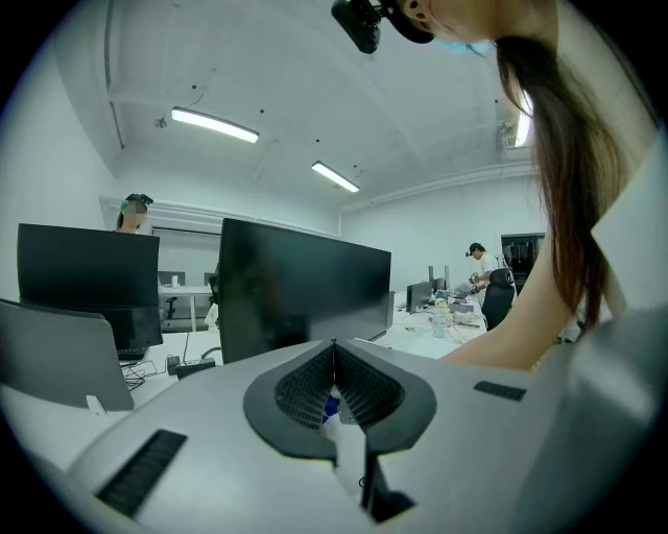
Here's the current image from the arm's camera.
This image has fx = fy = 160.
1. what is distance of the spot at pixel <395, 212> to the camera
That's 348.5 centimeters.
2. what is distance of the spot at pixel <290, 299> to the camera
That's 33.3 centimeters.
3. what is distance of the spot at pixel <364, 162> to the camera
That's 298.8 centimeters.
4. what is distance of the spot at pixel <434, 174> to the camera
That's 274.2 centimeters.
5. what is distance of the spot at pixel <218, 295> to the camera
That's 23.9 centimeters.
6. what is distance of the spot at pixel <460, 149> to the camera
That's 214.3 centimeters.
